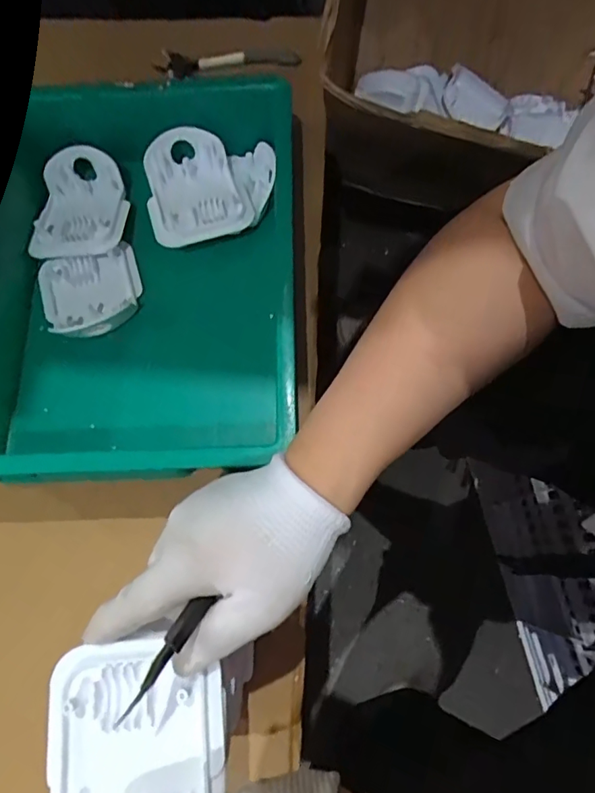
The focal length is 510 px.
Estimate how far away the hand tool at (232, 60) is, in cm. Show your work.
Opposite edges: (154, 66), (300, 64)
Real size across the view ≈ 14.4 cm
Size in the image = √((300 − 154)² + (66 − 64)²) = 146 px
Distance = focal length × real size ÷ size in the image = 510 × 14.4 ÷ 146 = 50.3 cm
